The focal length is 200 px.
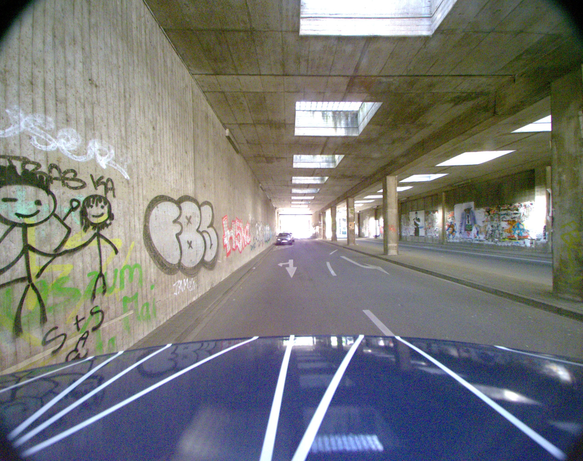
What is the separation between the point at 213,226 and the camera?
5636mm

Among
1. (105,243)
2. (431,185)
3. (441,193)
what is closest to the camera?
(105,243)

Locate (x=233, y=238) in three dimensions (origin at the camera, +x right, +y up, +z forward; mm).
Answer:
(-2199, -213, 7652)

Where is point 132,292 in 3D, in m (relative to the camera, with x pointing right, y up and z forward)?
(-2.14, -0.80, 2.73)

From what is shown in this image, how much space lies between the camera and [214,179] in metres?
5.86

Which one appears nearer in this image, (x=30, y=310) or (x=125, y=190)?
(x=30, y=310)

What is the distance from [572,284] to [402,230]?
2260cm

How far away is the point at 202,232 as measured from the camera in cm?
496

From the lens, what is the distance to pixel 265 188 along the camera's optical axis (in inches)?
633

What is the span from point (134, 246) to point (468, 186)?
1982 cm

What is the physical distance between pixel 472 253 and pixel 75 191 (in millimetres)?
17247

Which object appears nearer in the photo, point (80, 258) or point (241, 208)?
point (80, 258)

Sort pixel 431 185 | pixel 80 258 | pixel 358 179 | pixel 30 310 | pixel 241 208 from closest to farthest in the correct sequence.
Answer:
pixel 30 310 < pixel 80 258 < pixel 241 208 < pixel 358 179 < pixel 431 185

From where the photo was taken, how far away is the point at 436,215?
61.8 feet

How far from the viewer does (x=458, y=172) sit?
1234 cm

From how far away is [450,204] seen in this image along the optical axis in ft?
55.9

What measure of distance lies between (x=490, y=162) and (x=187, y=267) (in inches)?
570

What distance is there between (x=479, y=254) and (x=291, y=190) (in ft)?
42.7

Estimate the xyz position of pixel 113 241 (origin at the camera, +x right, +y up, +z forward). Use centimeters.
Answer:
(-217, -11, 247)

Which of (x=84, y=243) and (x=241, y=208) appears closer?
(x=84, y=243)

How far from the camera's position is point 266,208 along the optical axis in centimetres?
1826

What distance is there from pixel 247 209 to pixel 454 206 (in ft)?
55.2

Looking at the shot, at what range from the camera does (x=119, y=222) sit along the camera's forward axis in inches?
101
